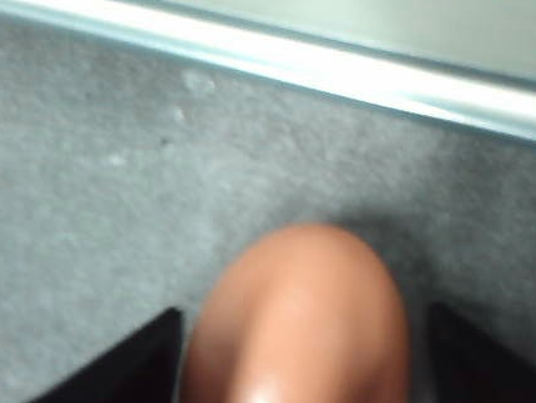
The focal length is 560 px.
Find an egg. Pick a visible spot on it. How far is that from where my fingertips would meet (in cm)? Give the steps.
Where the fingertips would meet: at (307, 322), depth ≈ 12.3 cm
Egg: at (297, 364), depth ≈ 9.0 cm
Ahead = object depth − fingertip depth = 9.0 − 12.3 = -3.3 cm
Right of the fingertips ≈ -0.2 cm
Down from the fingertips ≈ -0.1 cm
Distance = √(ahead² + right² + down²) = √((-3.3)² + (-0.2)² + (-0.1)²) = 3.3 cm
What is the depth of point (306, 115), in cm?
14.7
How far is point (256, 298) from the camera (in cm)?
10.0
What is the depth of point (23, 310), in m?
0.146
